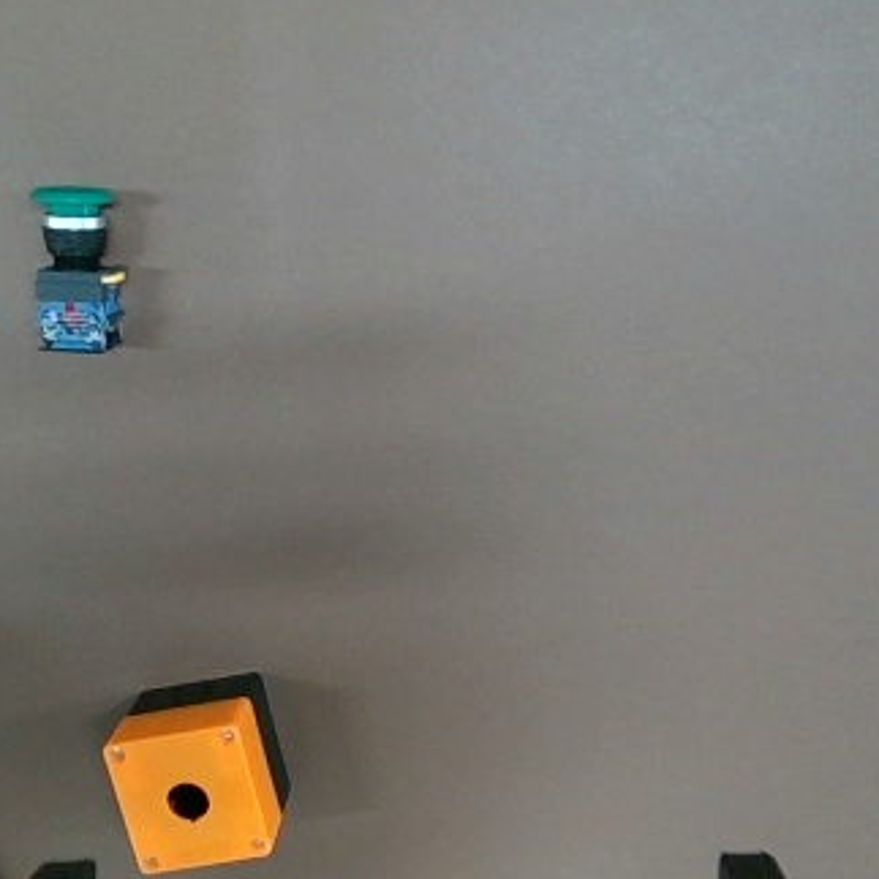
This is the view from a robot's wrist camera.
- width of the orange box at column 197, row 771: 8.4 cm
